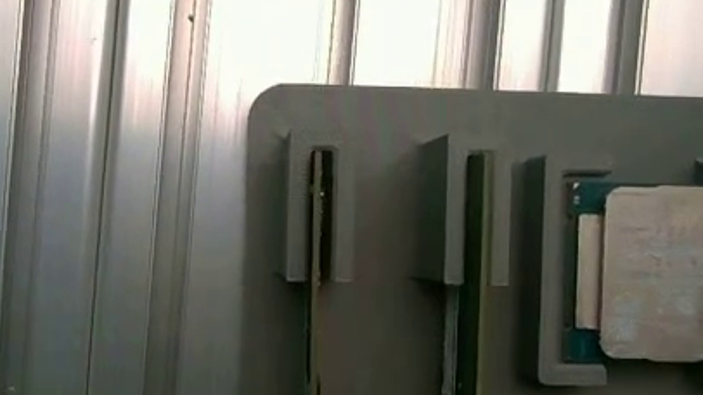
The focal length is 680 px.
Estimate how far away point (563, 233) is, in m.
0.17
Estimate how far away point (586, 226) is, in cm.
16.9
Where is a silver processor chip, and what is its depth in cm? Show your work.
Position in the image: (677, 243)
Endpoints: (672, 360), (681, 187)
Size in pixels = sqrt((681 - 672)^2 + (360 - 187)^2) = 173 px
Actual size: about 4.3 cm
Depth = focal length * actual size / size in pixels = 680 * 4.3 / 173 = 16.9 cm
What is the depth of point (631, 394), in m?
0.18
